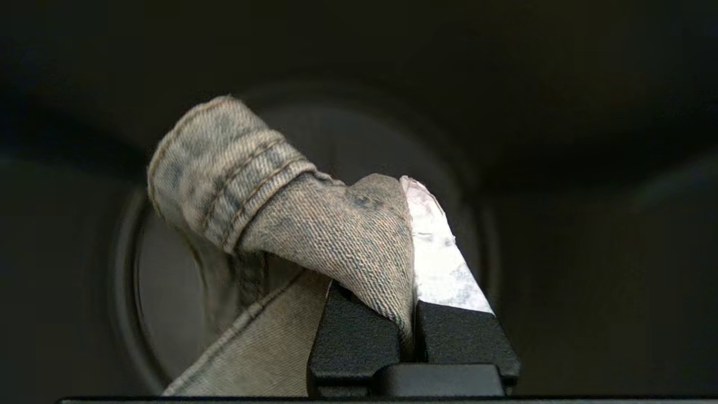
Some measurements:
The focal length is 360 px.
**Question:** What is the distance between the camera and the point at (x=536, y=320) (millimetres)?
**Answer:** 626 mm or so.

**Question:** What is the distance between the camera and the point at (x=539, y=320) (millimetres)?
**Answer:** 621 mm or so.

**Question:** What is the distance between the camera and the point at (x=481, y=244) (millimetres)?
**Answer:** 690 mm or so.

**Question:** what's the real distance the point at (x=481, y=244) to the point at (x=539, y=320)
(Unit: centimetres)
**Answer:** It comes to 16 cm.

